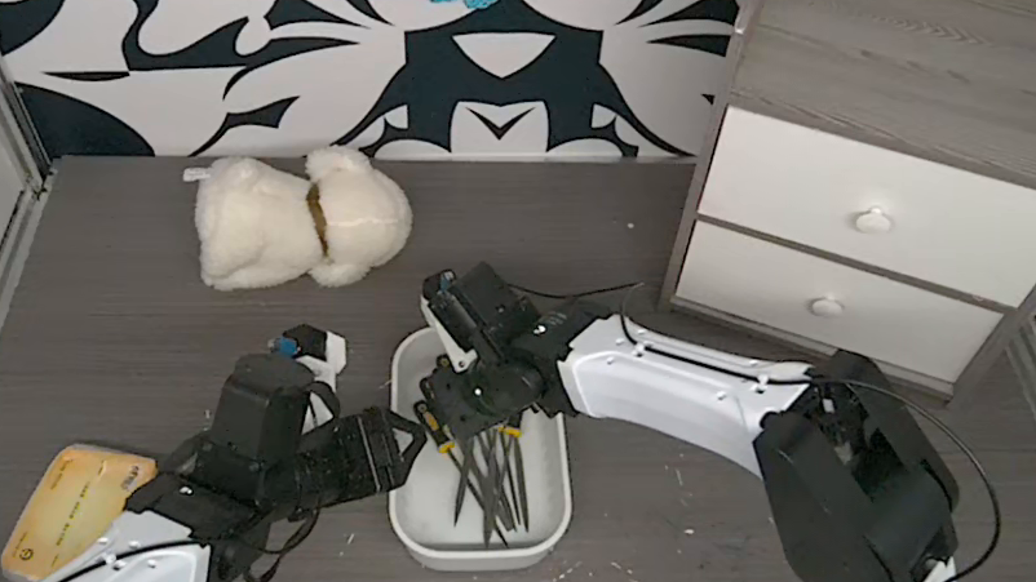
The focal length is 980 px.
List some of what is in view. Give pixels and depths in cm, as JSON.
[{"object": "grey white drawer cabinet", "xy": [922, 110], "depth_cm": 83.2}, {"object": "white plush toy animal", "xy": [259, 225], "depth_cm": 101.0}]
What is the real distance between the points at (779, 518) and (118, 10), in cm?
88.0
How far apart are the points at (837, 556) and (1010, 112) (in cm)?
48.5
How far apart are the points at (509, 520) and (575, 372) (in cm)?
29.9
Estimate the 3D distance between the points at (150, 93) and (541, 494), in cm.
66.3
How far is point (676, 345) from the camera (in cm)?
65.4
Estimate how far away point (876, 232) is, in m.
0.858
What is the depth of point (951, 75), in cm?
86.0
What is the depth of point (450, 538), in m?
0.914
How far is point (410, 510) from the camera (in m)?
0.933
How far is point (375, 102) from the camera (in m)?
1.205
